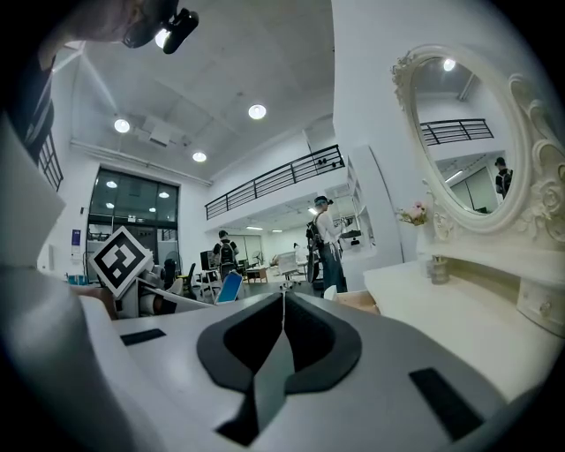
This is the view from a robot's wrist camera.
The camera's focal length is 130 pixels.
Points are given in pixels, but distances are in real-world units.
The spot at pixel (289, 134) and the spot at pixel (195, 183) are 15 feet apart.
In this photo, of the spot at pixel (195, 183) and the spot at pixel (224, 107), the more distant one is the spot at pixel (195, 183).
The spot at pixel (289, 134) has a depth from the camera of 14 feet.
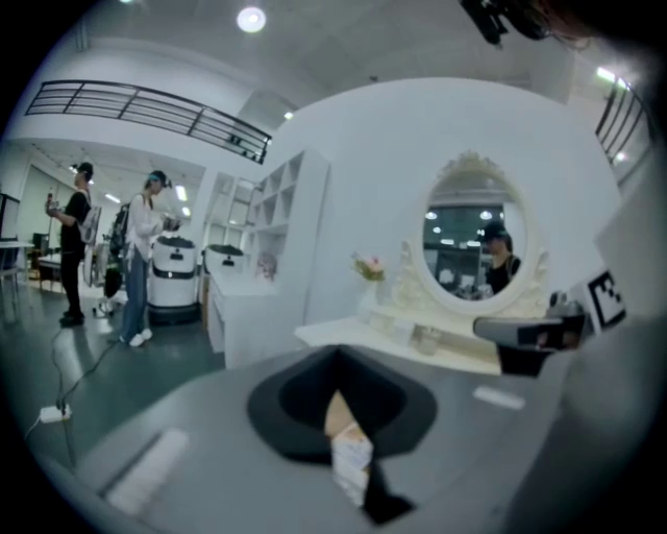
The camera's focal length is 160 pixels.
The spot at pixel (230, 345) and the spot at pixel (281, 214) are 3 feet apart.
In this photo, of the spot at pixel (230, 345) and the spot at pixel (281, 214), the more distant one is the spot at pixel (281, 214).
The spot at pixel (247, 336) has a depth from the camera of 3 feet.
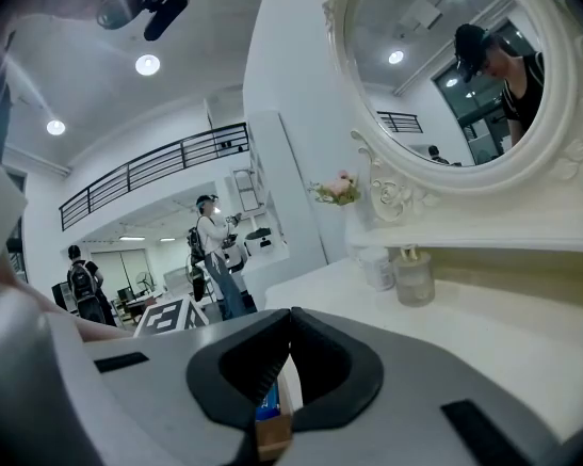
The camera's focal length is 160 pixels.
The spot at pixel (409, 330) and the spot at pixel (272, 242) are 7 feet apart.
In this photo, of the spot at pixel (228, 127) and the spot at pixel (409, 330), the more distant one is the spot at pixel (228, 127).
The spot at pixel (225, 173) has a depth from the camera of 10 feet.
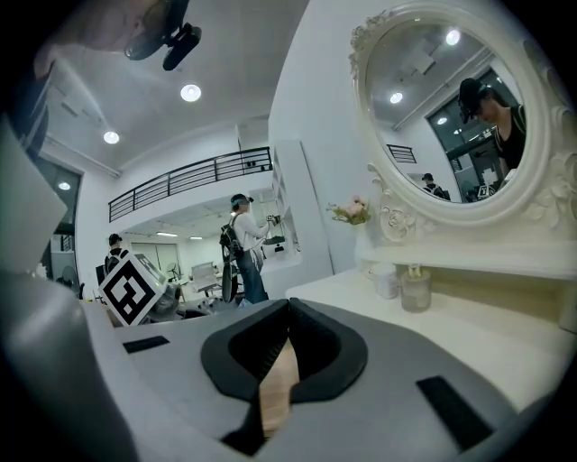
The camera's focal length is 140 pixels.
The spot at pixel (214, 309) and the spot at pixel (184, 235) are 10 feet apart.
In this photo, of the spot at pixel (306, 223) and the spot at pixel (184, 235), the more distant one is the spot at pixel (184, 235).
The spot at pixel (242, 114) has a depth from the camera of 11 feet.
